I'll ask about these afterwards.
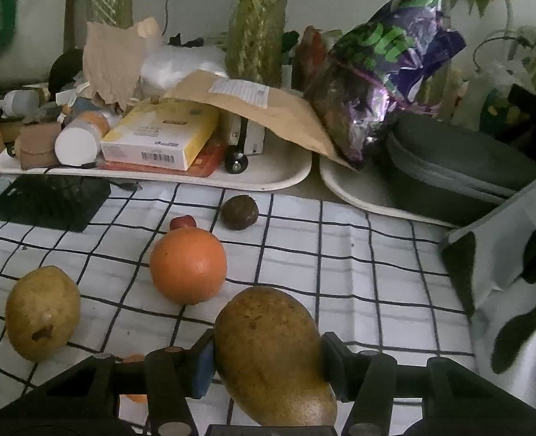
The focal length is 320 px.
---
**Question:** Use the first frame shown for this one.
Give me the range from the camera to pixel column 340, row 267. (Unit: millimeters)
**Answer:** 253 mm

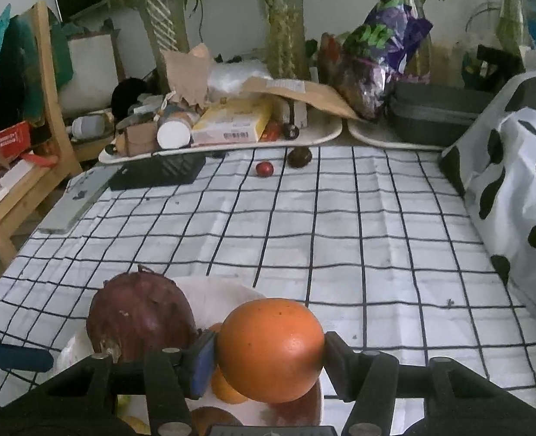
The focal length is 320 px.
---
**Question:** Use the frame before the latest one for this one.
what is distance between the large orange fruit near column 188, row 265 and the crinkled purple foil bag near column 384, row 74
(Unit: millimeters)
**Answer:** 263 mm

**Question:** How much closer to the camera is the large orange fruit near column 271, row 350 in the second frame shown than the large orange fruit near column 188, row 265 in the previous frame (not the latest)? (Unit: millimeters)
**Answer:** 80 mm

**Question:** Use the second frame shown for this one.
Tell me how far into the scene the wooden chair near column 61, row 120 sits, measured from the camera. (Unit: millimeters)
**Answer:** 793 mm

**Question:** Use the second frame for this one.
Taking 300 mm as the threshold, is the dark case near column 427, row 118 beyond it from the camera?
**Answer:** Yep

